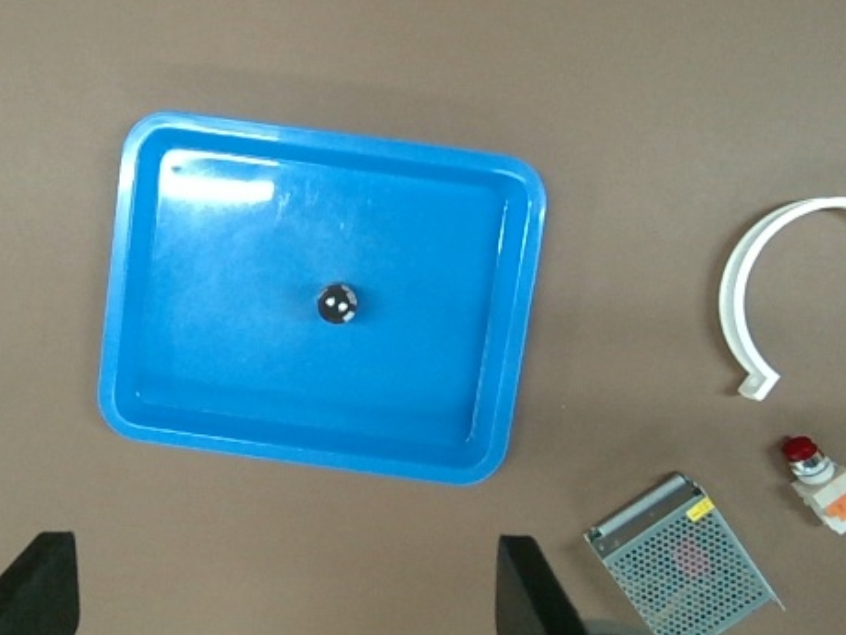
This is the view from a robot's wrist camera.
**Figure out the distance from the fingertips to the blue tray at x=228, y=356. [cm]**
~44.3 centimetres.

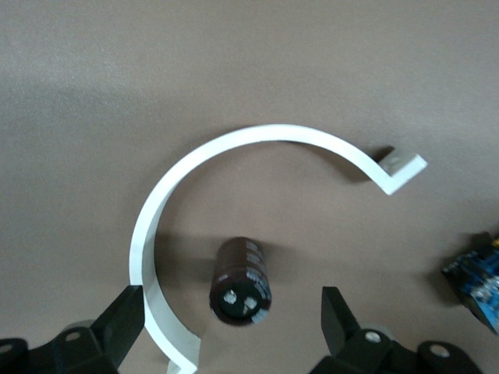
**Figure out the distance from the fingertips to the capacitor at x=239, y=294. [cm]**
~2.4 centimetres.

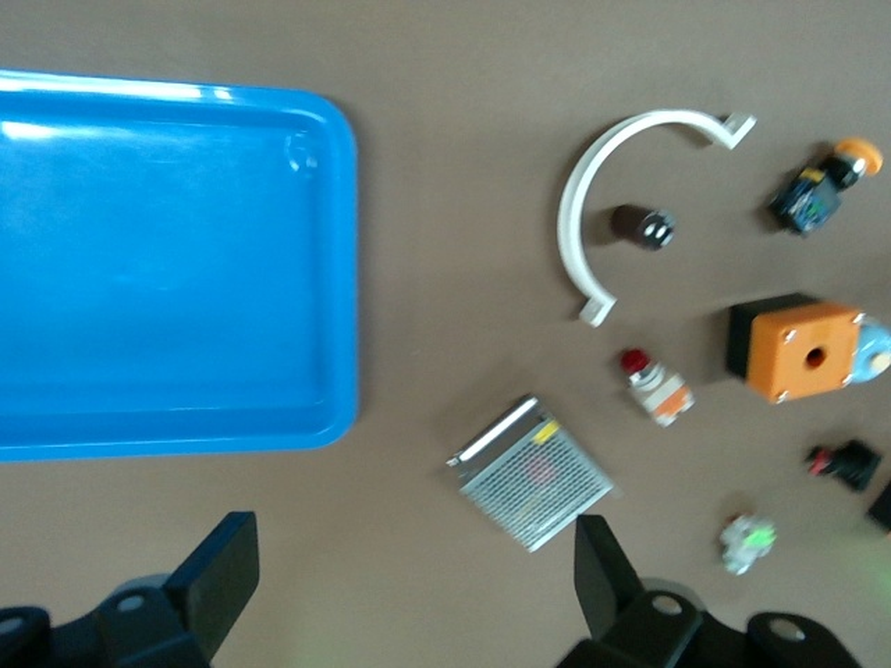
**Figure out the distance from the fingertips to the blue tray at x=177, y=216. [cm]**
~32.2 centimetres.

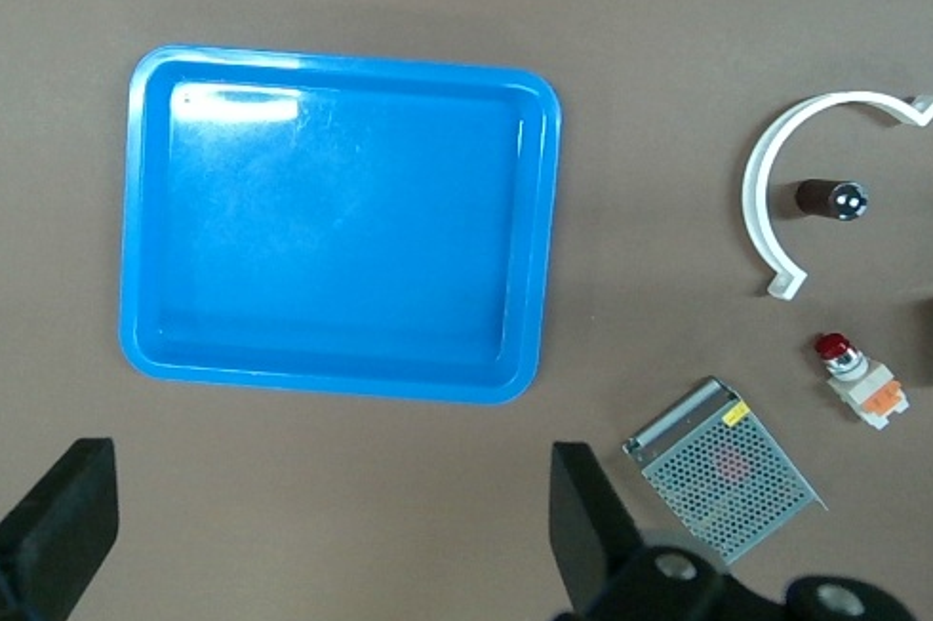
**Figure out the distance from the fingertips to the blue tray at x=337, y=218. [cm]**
~44.6 centimetres.

